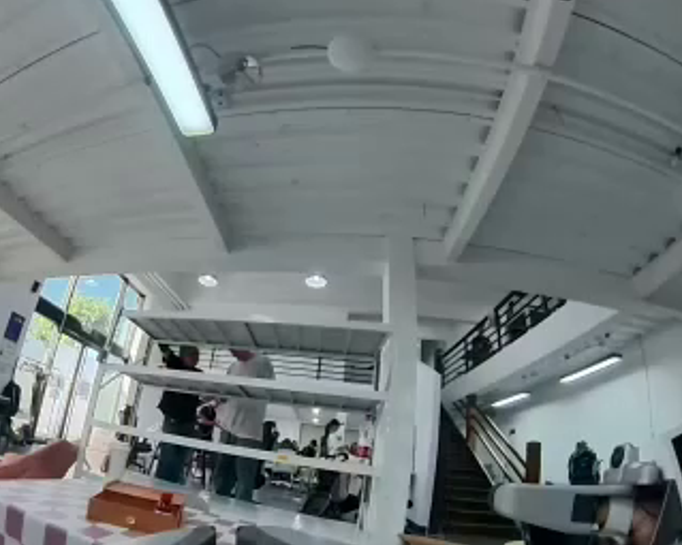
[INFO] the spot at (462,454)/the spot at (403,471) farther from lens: the spot at (462,454)
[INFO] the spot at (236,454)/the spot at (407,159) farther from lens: the spot at (407,159)
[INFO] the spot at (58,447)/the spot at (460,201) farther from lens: the spot at (460,201)
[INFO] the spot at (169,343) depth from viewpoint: 2.6 m
